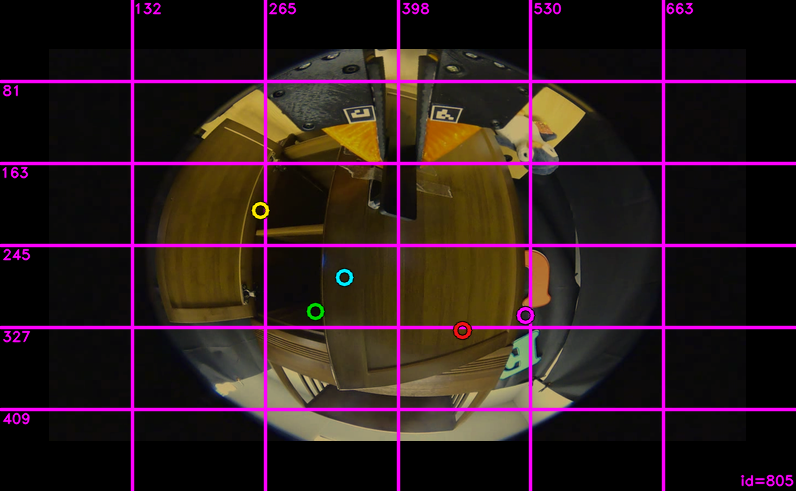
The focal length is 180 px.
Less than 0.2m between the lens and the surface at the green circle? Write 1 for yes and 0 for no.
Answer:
0
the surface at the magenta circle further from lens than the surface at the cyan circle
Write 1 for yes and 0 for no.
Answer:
1
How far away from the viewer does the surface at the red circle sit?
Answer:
0.170m
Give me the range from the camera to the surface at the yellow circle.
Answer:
0.313m
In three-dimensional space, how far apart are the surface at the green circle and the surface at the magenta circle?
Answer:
0.840m
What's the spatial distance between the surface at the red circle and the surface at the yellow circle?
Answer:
0.477m
